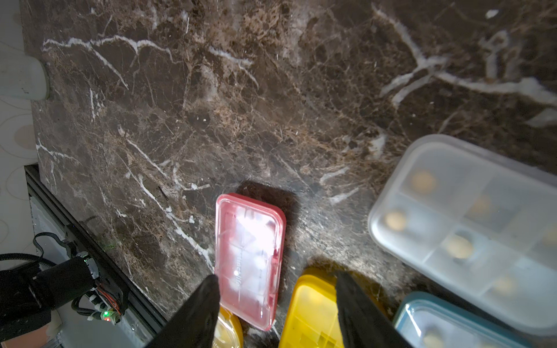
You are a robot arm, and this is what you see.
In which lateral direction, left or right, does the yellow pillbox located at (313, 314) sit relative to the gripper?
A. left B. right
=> B
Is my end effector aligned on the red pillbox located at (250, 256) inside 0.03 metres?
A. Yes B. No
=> B
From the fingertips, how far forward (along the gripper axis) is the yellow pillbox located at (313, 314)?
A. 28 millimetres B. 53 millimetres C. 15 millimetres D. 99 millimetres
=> A
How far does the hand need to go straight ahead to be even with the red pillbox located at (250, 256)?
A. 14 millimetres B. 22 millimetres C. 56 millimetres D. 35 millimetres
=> C
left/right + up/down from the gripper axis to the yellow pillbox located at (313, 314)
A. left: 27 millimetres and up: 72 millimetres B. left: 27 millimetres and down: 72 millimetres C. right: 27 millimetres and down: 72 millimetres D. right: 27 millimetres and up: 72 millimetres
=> C
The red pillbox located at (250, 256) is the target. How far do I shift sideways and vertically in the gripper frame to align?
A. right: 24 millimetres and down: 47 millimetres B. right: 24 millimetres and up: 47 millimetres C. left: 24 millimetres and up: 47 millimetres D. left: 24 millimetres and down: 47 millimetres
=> D
